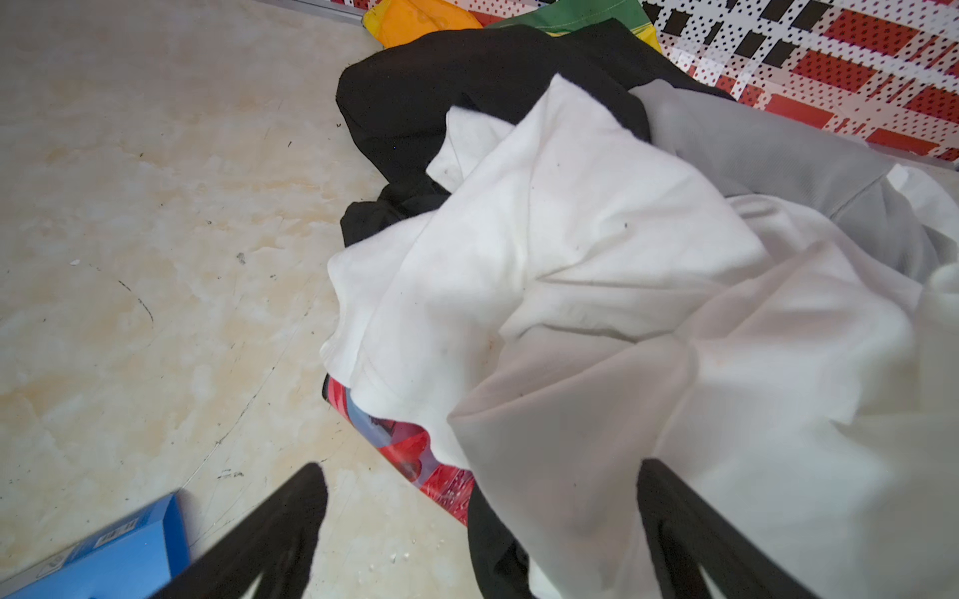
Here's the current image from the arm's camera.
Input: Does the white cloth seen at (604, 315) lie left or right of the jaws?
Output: right
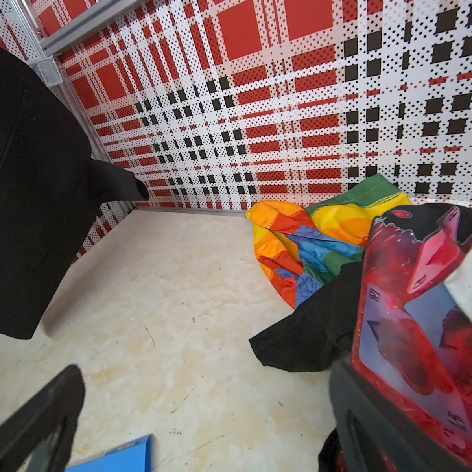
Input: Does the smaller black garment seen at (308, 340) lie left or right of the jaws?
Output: right
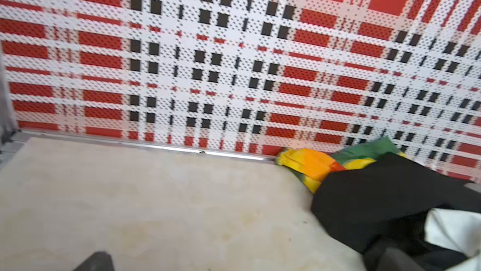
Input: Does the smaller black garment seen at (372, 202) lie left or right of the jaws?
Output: right
